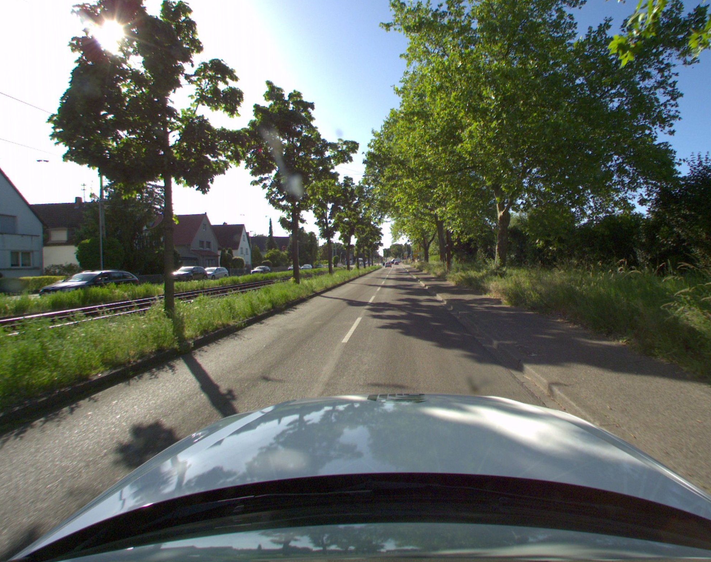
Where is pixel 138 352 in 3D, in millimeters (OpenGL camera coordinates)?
(-3189, -1034, -5672)

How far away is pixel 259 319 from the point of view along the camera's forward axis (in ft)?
32.4

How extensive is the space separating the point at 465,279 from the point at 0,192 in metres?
35.8

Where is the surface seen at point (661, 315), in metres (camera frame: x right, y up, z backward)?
(4.22, -0.47, -4.44)

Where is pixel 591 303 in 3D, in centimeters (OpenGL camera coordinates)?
(443, -42, -616)

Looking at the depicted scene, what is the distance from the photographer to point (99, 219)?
116 feet

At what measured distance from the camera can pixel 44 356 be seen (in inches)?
188

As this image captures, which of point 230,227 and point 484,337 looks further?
point 230,227

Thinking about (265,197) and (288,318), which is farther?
(265,197)

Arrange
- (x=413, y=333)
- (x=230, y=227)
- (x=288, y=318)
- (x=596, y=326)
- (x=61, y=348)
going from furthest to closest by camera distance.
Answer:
(x=230, y=227) > (x=288, y=318) > (x=413, y=333) > (x=596, y=326) > (x=61, y=348)

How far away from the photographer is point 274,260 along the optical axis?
81.9 metres

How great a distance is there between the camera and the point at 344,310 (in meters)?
11.1

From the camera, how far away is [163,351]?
6160mm

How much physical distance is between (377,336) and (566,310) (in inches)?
162

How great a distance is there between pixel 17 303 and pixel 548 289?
17.4 meters

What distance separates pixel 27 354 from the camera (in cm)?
463

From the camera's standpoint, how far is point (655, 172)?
34.8ft

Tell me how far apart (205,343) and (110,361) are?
1.78 m

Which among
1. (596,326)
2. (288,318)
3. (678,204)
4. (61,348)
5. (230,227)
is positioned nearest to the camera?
(61,348)

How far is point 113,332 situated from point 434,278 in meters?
23.3

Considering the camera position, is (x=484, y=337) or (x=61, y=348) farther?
(x=484, y=337)

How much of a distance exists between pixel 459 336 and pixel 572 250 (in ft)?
51.8

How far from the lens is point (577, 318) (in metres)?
6.79
